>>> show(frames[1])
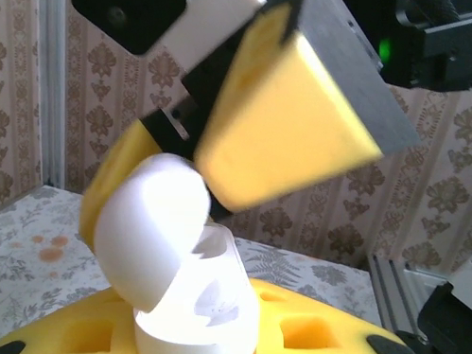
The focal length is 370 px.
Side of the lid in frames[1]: left.
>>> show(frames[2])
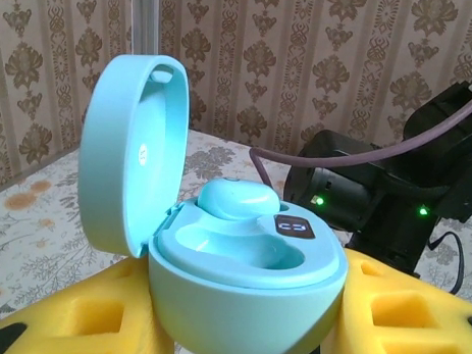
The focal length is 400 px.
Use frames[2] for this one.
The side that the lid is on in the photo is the left.
